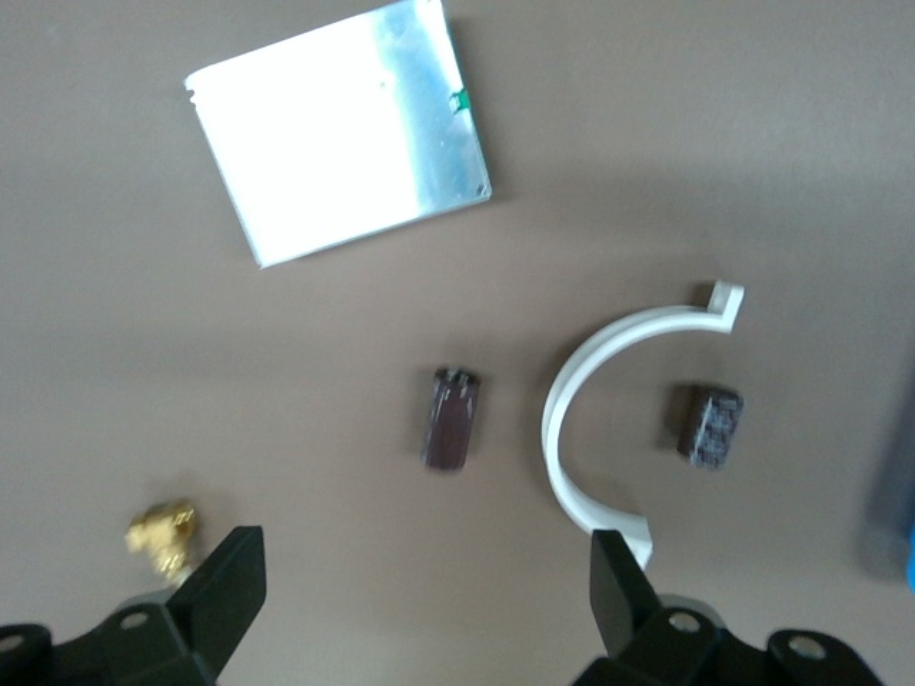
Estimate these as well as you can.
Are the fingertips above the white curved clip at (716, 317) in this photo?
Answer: No.
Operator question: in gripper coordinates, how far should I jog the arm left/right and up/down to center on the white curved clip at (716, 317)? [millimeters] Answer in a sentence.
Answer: To line the gripper up with the white curved clip at (716, 317) in its own frame, it should move 157 millimeters to the right and 66 millimeters up.
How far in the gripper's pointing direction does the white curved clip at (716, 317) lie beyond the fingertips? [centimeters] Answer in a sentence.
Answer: Moving straight along its axis, the tool tip reaches the level of the white curved clip at (716, 317) after 16.1 centimeters.
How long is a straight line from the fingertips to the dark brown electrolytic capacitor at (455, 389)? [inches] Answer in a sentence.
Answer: Measured at the fingertips, my distance to the dark brown electrolytic capacitor at (455, 389) is 6.9 inches.
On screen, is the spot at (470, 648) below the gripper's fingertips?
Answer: Yes.
